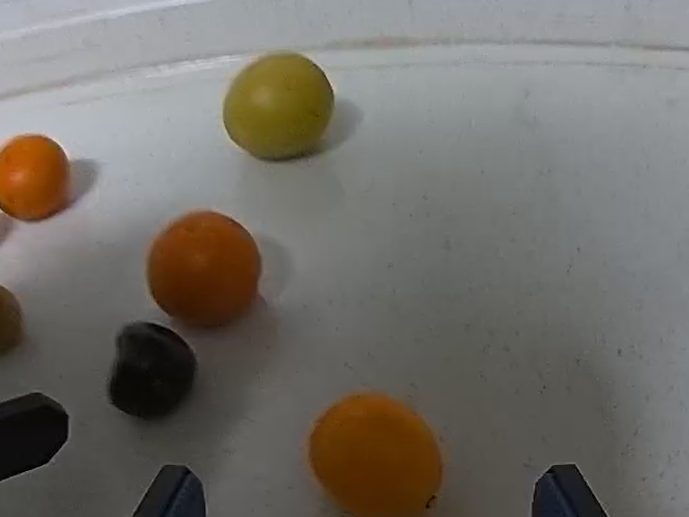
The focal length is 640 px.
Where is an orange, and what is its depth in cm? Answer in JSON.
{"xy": [372, 452], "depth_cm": 16.0}
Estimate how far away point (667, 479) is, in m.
0.178
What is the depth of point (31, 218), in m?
0.269
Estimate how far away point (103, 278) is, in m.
0.245
